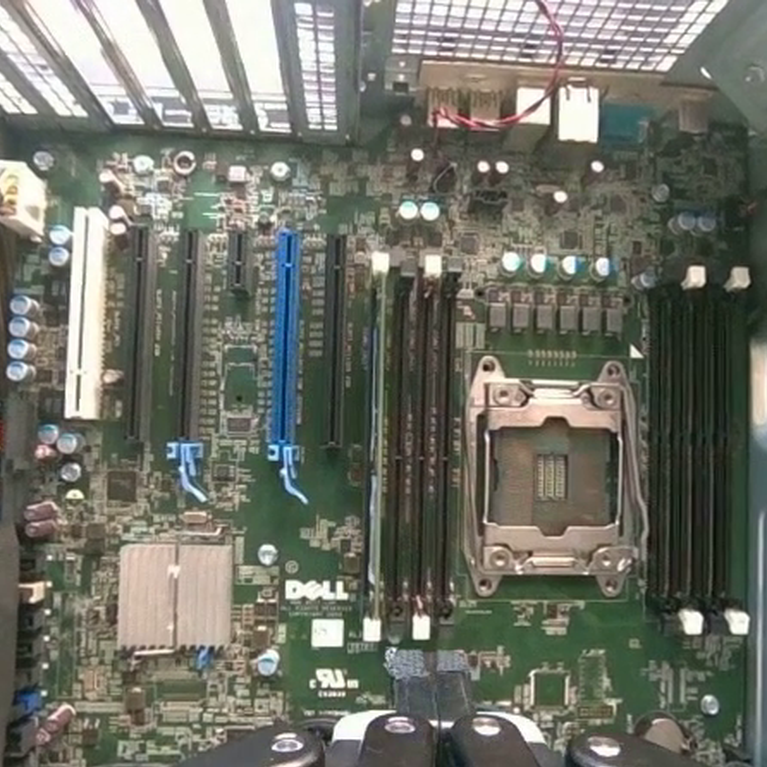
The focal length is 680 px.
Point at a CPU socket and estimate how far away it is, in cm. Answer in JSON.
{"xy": [546, 465], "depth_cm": 29.7}
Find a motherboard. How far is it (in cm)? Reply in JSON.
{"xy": [351, 429], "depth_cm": 29.4}
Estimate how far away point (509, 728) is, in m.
0.097
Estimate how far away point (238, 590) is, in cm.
28.7
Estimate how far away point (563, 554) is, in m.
0.294
